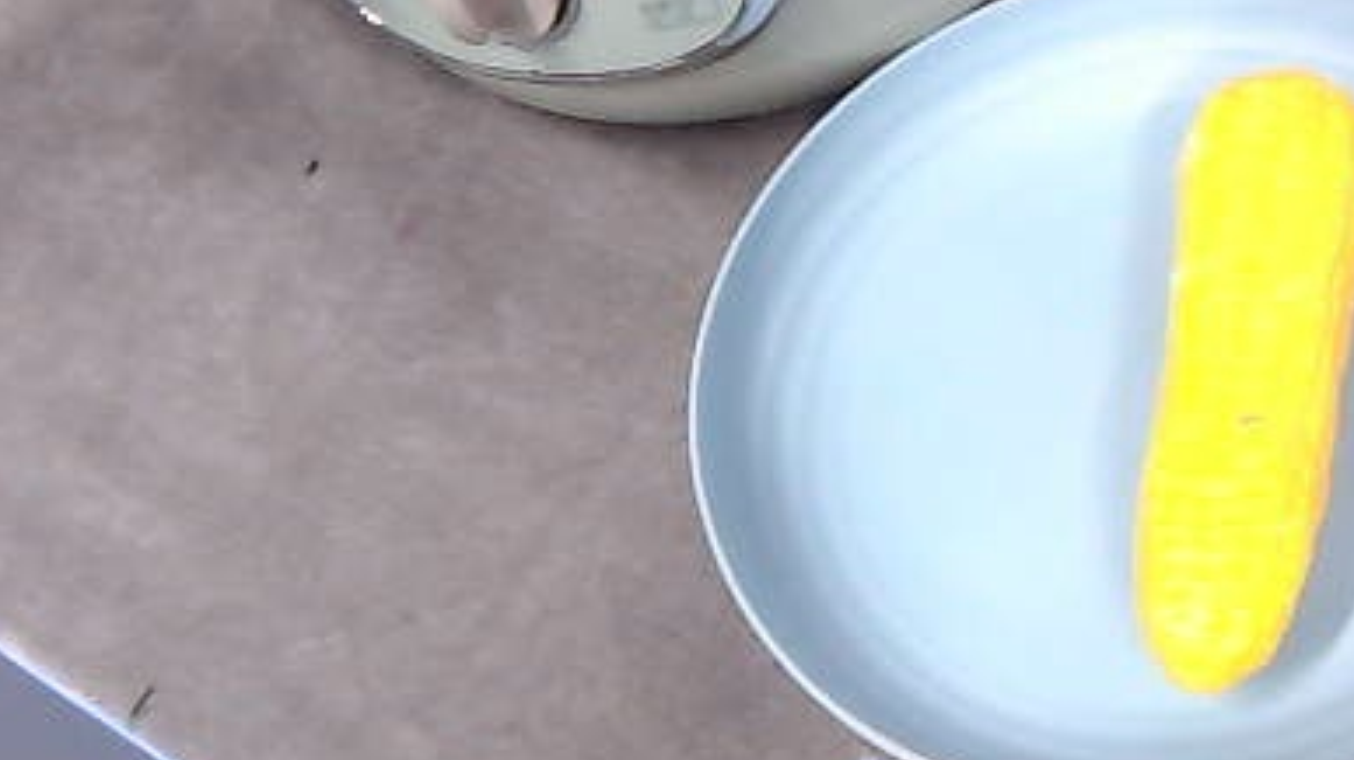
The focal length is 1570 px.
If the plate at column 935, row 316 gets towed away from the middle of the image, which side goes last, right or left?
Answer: left
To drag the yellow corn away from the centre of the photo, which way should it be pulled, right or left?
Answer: right
